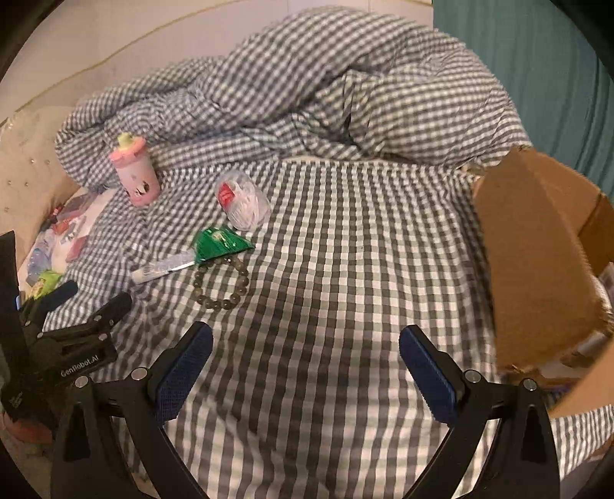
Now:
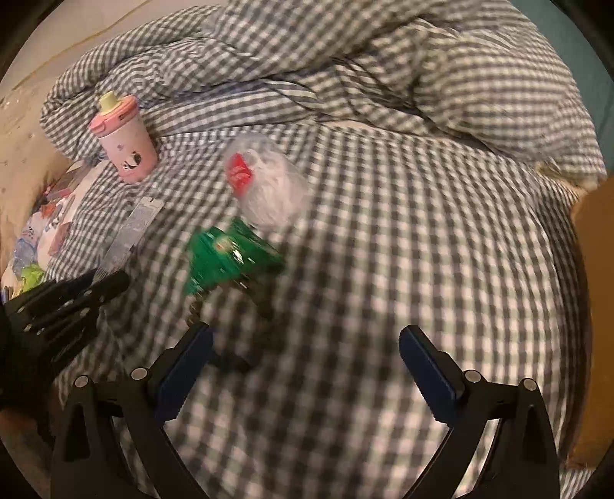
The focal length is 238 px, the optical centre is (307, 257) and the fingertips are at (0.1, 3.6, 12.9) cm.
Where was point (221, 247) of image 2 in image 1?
[216, 237]
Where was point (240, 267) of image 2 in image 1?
[228, 248]
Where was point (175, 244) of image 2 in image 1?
[183, 242]
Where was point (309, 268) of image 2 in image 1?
[270, 249]
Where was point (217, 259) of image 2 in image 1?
[213, 243]
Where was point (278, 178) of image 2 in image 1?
[250, 198]
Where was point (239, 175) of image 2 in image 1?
[226, 196]
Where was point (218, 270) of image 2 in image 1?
[214, 249]
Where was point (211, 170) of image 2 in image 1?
[205, 196]
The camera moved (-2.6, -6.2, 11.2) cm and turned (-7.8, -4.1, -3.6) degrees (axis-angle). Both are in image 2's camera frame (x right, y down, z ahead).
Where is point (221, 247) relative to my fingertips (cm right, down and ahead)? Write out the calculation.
In image 1: (216, 237)
Lens distortion: small
Corrected for the turn = (216, 237) rotated by (7.8, 4.1, 3.6) degrees = (236, 200)
Disparity in y = 200 - 247 = -47 px
Pixels from centre = 200 - 257 = -57 px
Depth = (focal length × move down - pixels from centre × move ahead) / disparity = (238 × (-6.2) - (-57) × 11.2) / (-47) = (-1475.6 - (-638.4)) / (-47) = -837.2 / (-47) = 17.8 cm
Right of the camera ≈ -6.8 cm
Down from the camera ≈ -0.8 cm
From the fingertips = (right, down, depth) - fingertips = (-6.8, -0.8, 17.8) - (0.1, 3.6, 12.9) = (-6.9, -4.4, 4.9) cm
Is that point where the fingertips would close? no
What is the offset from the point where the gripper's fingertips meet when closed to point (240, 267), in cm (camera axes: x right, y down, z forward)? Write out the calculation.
In image 1: (228, 248)
Lens distortion: small
Corrected for the turn = (228, 248) rotated by (7.8, 4.1, 3.6) degrees = (247, 211)
Disparity in y = 211 - 267 = -56 px
Pixels from centre = 211 - 257 = -46 px
Depth = (focal length × move down - pixels from centre × move ahead) / disparity = (238 × (-6.2) - (-46) × 11.2) / (-56) = (-1475.6 - (-515.2)) / (-56) = -960.4 / (-56) = 17.1 cm
Right of the camera ≈ -5.0 cm
Down from the camera ≈ 0.7 cm
From the fingertips = (right, down, depth) - fingertips = (-5.0, 0.7, 17.1) - (0.1, 3.6, 12.9) = (-5.1, -2.9, 4.2) cm
Is that point where the fingertips would close? no
